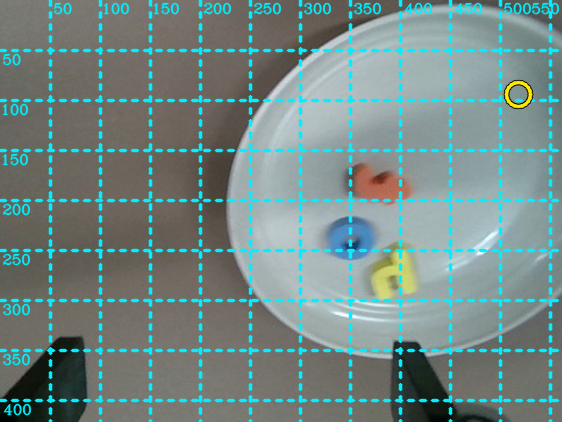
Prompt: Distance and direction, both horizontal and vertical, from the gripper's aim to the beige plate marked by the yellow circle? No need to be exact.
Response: right: 131 millimetres, up: 82 millimetres

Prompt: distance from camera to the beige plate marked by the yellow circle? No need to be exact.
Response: 258 millimetres

